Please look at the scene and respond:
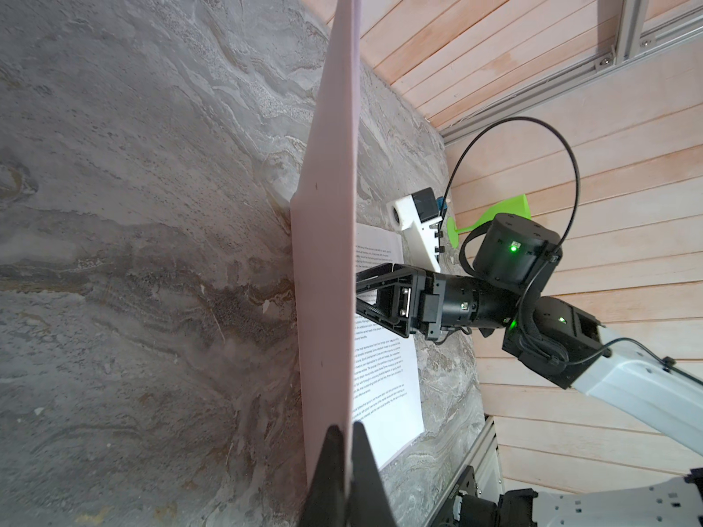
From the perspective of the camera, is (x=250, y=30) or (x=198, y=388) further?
(x=250, y=30)

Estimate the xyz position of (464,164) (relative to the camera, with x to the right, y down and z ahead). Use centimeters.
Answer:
(31.2, -25.5, 83.7)

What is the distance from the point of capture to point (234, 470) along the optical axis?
233 mm

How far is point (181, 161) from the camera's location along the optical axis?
0.24 metres

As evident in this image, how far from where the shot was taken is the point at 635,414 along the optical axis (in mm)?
289

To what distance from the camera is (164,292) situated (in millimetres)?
216

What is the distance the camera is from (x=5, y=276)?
0.508 ft

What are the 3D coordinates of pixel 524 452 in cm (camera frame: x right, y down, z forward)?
(44.1, 45.2, 75.3)

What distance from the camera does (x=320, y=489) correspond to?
6.6 cm

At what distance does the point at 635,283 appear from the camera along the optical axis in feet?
2.12

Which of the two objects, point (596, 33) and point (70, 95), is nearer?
point (70, 95)

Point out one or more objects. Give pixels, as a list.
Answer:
- cover [325,273]

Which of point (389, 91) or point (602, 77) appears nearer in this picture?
point (389, 91)

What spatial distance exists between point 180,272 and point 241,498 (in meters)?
0.18

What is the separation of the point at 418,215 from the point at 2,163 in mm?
305

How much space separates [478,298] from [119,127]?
0.34 meters

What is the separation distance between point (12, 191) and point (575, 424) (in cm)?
96.8

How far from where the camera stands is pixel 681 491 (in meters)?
0.34
